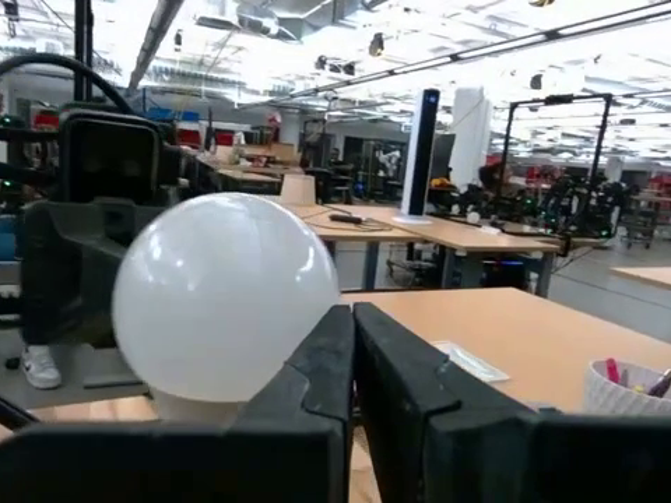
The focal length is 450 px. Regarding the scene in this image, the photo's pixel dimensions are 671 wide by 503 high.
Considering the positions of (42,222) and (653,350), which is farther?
(653,350)

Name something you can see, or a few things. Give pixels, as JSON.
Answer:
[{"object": "bulb", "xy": [224, 296]}]

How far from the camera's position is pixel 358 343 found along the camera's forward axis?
8.8 cm

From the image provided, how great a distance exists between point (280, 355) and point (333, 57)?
5.483m

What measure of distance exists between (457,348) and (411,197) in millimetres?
2105

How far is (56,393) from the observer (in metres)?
1.854

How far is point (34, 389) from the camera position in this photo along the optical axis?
6.102 ft

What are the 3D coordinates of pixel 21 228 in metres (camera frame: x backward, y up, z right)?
(-0.169, 0.009, -0.125)

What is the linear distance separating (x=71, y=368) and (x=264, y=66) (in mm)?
3961

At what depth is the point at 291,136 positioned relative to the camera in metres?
5.251

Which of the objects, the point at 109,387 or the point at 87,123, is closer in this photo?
the point at 87,123

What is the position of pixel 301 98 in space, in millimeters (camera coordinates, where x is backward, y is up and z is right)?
(-5169, 1768, -403)

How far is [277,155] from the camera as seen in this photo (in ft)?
14.759

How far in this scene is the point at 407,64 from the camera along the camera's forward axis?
16.789ft

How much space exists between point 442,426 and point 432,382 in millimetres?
12

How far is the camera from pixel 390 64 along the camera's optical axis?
203.90 inches

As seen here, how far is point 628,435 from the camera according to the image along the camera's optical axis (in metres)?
0.035

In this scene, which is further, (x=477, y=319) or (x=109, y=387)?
(x=109, y=387)
